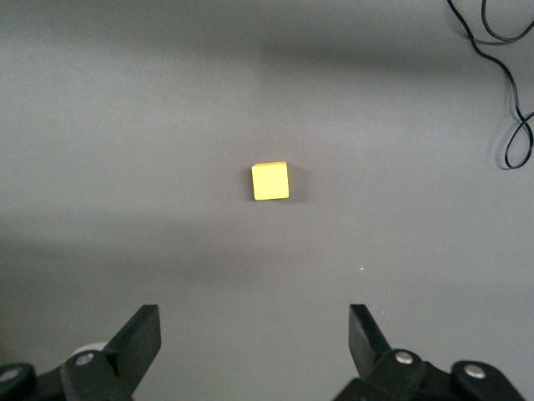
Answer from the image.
To grasp the block, what opening width is needed in cm? Number only.
=> 5.0
